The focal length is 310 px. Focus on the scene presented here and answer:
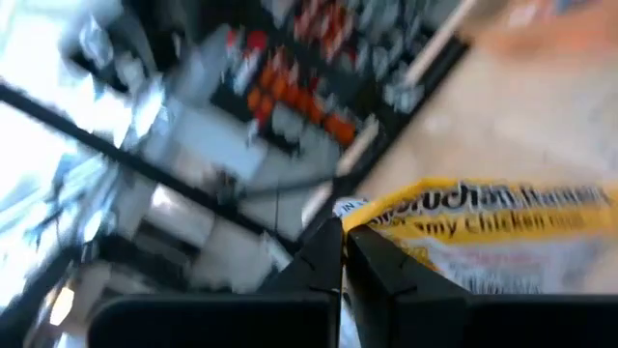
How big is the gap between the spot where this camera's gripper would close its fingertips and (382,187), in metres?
0.49

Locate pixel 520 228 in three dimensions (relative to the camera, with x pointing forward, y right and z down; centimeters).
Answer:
(11.5, 7.9, 1.9)

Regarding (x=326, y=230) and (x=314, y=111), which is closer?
(x=326, y=230)

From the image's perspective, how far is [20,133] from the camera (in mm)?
2976

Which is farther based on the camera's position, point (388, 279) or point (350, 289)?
point (350, 289)

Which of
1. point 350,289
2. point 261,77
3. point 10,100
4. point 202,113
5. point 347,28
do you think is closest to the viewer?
point 350,289

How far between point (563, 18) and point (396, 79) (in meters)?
0.31

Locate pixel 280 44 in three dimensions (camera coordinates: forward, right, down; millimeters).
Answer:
(576, -55, -243)

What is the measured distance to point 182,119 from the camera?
4.85 meters

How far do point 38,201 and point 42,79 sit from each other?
4.068 feet

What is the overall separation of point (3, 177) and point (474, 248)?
4175 mm

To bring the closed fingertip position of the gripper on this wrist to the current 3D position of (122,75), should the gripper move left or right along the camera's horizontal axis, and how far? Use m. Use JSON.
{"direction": "left", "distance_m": 0.166}

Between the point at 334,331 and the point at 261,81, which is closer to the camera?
the point at 334,331

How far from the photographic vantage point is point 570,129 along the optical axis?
1.046ft

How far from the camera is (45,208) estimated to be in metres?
3.28

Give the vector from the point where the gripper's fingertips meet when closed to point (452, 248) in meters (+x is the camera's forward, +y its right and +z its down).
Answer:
(0.001, 0.040, 0.007)

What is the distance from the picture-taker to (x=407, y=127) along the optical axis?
623mm

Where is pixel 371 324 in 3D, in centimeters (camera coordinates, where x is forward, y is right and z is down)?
(7.2, 1.4, 3.4)

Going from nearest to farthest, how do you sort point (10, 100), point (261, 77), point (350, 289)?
1. point (350, 289)
2. point (10, 100)
3. point (261, 77)

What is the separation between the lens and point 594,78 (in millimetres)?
325

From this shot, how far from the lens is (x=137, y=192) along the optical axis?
4.79 meters

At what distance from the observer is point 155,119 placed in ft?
16.55

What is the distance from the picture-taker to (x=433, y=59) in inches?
25.66

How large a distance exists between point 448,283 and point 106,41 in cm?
28.3

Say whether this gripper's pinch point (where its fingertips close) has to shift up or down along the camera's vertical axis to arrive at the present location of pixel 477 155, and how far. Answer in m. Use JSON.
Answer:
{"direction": "up", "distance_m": 0.047}

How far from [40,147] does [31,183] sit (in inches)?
15.13

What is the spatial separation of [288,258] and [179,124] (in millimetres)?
4768
